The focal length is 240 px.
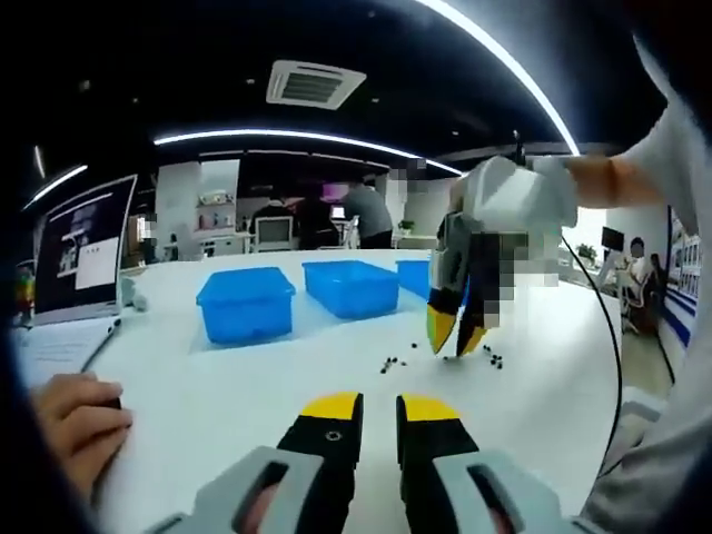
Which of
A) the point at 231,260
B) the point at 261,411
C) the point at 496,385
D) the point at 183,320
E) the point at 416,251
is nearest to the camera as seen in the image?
the point at 261,411

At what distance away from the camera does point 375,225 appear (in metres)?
2.501

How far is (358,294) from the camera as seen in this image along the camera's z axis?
0.329 m

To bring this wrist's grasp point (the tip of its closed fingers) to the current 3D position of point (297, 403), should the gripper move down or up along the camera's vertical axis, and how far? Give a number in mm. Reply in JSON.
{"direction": "down", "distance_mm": 37}

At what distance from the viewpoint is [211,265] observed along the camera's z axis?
0.673 m

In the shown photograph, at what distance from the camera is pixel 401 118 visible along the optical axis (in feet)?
8.970

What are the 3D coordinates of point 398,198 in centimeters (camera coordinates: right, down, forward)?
(60.2, -200.8, 495.7)

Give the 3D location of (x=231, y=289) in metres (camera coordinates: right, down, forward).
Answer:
(-0.242, 0.002, 0.354)

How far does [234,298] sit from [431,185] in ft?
17.114

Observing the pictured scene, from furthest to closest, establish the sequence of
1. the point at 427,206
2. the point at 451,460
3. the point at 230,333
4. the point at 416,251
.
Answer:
the point at 427,206 > the point at 416,251 > the point at 230,333 > the point at 451,460

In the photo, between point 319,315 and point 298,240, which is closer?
point 319,315

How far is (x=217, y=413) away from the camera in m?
0.128

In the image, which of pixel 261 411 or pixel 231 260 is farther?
pixel 231 260

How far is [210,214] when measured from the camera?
301.4 centimetres

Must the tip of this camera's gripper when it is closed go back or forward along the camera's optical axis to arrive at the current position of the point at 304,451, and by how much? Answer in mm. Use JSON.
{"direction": "back", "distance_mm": 63}

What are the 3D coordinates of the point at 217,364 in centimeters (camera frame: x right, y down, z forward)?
(-15.2, 7.5, 18.6)

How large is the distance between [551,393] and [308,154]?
5389mm

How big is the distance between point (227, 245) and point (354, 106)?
252.9cm

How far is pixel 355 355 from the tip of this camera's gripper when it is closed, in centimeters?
11.2

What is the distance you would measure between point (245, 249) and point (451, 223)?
323.3 centimetres

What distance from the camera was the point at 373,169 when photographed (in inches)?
196.73

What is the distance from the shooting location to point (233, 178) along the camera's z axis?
3141 millimetres

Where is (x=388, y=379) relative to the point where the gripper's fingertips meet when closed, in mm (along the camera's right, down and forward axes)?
(18, 31, 72)

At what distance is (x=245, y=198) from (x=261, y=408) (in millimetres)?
4941

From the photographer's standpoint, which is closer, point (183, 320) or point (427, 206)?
point (183, 320)

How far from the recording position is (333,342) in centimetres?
25.8

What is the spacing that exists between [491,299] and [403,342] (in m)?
0.112
